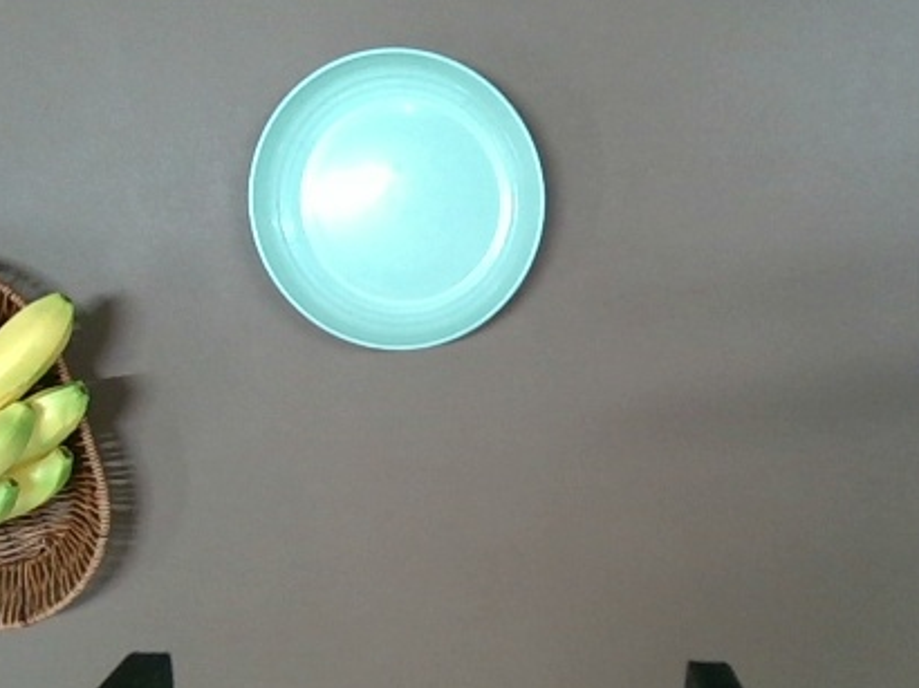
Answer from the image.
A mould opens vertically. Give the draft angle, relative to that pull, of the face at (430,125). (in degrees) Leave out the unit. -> 87
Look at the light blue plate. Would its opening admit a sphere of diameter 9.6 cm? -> yep
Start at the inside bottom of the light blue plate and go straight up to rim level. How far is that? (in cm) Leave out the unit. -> 1.7
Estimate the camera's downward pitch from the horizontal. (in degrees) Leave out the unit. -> 81
